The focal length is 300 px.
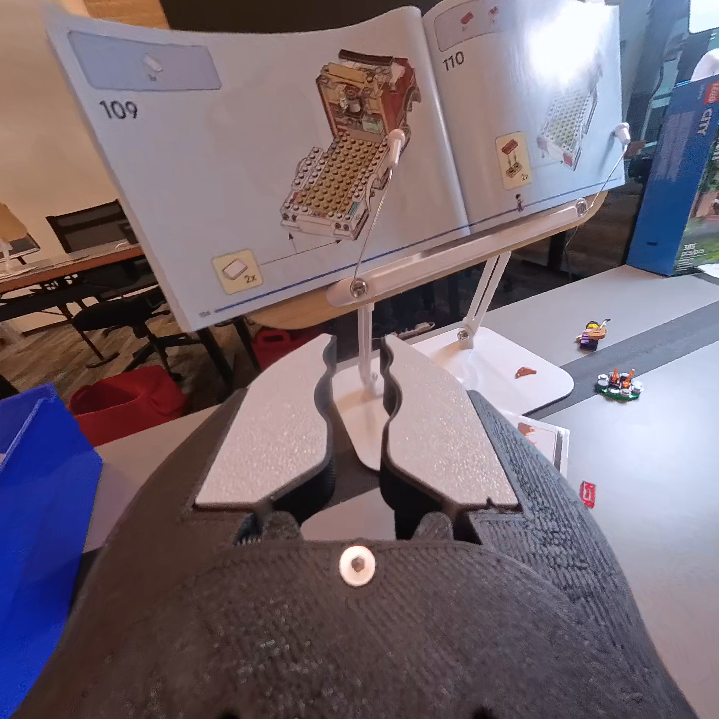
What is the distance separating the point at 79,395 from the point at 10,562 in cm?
178.3

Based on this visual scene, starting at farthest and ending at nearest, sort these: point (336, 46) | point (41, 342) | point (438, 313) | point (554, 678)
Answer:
point (41, 342), point (438, 313), point (336, 46), point (554, 678)

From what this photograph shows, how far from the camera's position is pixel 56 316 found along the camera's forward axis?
12.366 feet

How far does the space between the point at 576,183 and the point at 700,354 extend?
0.227 m

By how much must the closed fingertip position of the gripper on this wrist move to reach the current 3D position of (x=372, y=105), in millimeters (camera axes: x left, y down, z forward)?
(-8, -138, 30)

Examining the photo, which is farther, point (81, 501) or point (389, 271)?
point (81, 501)

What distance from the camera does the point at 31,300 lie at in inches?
47.22

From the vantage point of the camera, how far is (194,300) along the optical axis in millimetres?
157

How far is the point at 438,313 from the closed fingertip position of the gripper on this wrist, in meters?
1.808

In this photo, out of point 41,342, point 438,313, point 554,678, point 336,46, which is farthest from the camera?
point 41,342

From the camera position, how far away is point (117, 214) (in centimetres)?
196.6

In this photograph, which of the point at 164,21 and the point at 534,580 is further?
the point at 164,21

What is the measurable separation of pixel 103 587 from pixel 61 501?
0.956ft

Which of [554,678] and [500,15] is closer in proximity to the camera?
[554,678]

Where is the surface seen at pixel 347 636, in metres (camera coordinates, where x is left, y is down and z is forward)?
(0.002, 0.039, 0.042)

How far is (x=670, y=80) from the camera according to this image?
410 millimetres

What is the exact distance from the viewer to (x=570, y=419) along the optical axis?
0.264 metres

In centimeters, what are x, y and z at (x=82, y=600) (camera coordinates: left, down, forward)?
(4.5, 3.9, 4.9)

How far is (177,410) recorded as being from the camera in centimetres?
160.5

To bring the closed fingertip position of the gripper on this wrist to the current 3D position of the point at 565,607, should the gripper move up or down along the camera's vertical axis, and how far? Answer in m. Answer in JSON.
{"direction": "down", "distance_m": 0.046}

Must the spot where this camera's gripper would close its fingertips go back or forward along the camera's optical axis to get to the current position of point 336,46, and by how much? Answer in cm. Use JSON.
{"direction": "forward", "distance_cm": 2.0}

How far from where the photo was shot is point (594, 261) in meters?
2.224

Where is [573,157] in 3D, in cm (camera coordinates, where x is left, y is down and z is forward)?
(-15.4, -14.5, 21.8)

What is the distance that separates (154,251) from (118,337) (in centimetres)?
364.5

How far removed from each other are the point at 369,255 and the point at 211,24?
0.133m

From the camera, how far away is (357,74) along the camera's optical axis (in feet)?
0.556

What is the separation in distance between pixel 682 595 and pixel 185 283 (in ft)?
1.005
